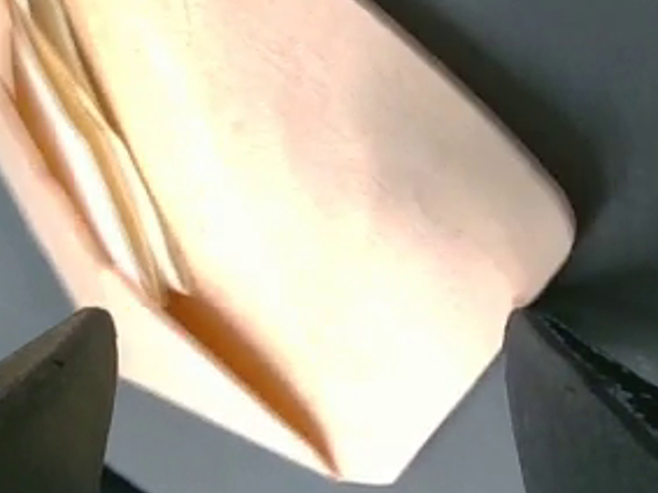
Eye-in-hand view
Given the surface at <473, 482> and the surface at <29, 480>, return the one farther from the camera. -> surface at <473, 482>
Given the surface at <363, 284> and the surface at <147, 331>, return the one farther from the camera. -> surface at <147, 331>
Given the surface at <329, 398> and the surface at <145, 22>, return the one farther from the camera. -> surface at <329, 398>
How far back from the lens is the surface at <466, 54>? Give it in metres. No need to be exact. Number only. -> 0.12
how far the surface at <145, 22> from the surface at <329, 398>
Give it in metres. No need to be exact. Number only. -> 0.09
